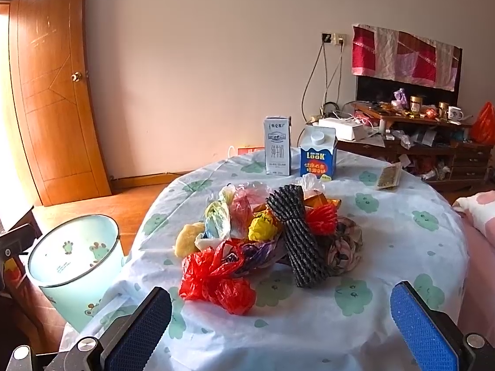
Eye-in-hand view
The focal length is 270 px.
| true width of the white milk carton at <277, 146> | 5.8 centimeters |
| lens-to-blue carton at <317, 158> distance | 57.9 centimeters |
| the white milk carton at <277, 146> z distance from camera | 58.6 centimeters |
| the crumpled red plastic bag at <214, 276> observed depth | 26.7 centimeters |
